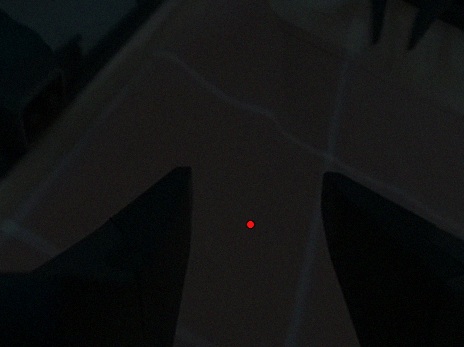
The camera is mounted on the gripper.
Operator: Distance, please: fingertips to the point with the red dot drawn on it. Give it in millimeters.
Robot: 199
